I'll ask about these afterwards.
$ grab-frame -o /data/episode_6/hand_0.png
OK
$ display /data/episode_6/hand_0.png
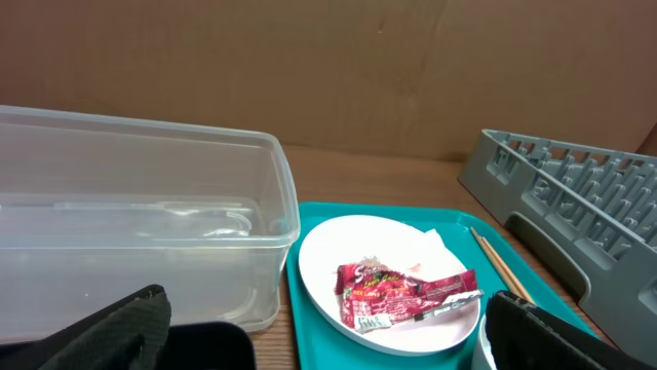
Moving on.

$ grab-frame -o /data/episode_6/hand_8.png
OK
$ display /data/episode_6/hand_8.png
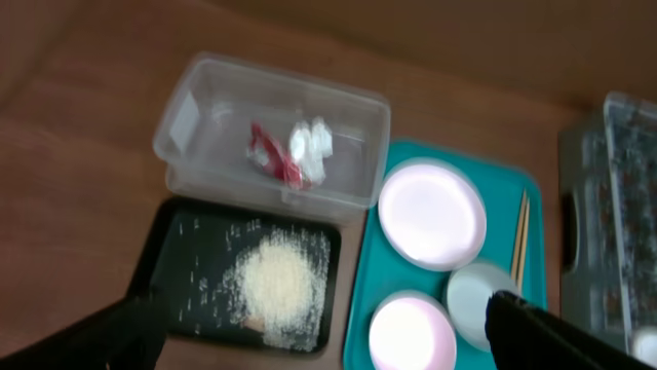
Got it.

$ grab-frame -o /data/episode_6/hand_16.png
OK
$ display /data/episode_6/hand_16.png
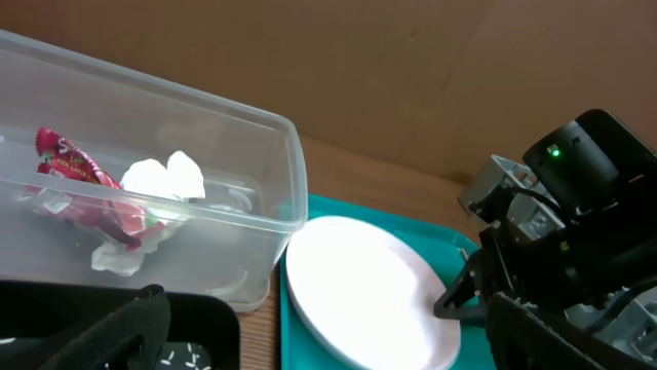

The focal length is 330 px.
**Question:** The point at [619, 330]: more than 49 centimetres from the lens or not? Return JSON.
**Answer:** {"value": false}

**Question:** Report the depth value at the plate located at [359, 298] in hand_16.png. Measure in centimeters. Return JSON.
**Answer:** {"value_cm": 32.6}

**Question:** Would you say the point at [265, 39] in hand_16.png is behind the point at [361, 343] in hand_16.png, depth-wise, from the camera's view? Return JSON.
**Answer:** {"value": true}

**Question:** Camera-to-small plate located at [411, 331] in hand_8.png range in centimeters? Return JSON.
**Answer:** {"value_cm": 48.0}

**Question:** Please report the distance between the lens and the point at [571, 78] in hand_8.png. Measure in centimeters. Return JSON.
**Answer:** {"value_cm": 65.9}

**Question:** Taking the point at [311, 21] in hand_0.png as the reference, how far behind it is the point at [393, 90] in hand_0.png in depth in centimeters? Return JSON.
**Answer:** {"value_cm": 9.1}

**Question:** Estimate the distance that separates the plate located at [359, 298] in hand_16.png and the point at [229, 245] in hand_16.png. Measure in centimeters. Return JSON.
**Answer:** {"value_cm": 15.6}

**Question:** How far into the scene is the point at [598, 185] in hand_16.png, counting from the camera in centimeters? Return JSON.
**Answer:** {"value_cm": 23.4}

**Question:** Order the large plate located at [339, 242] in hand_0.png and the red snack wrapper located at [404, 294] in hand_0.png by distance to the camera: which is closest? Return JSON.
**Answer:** {"value": "red snack wrapper"}

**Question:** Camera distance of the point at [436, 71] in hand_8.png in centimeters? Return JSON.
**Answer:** {"value_cm": 71.3}

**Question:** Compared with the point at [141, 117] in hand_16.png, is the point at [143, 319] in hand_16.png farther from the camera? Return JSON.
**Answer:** {"value": false}

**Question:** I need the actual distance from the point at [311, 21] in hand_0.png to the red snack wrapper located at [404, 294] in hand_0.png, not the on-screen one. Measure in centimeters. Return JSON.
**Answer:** {"value_cm": 42.3}

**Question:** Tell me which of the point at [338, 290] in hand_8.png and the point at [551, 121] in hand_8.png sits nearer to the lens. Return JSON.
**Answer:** {"value": "point at [338, 290] in hand_8.png"}

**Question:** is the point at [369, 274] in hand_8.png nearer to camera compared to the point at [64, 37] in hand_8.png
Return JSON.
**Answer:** {"value": true}

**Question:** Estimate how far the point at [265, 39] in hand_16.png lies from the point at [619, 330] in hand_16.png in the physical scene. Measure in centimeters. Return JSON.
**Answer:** {"value_cm": 57.9}

